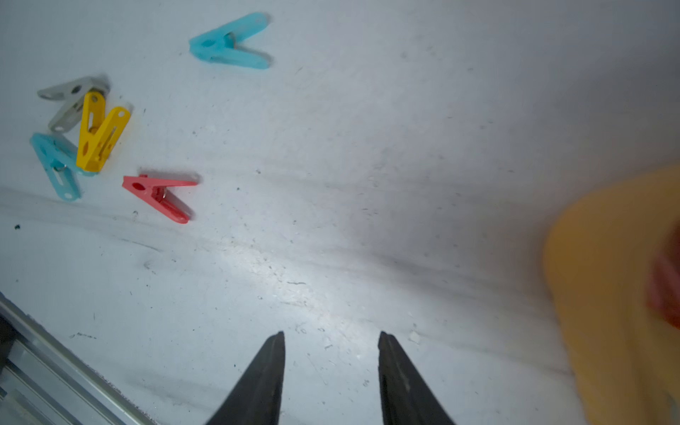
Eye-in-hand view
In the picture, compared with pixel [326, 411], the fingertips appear higher.
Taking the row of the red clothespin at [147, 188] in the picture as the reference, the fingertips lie below it.
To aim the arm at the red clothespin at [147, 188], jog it 0.145 m left and 0.021 m up.
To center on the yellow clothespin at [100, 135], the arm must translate left.
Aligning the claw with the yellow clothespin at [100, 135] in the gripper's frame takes 0.188 m left and 0.055 m up.
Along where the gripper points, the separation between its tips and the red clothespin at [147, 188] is 0.109 m.
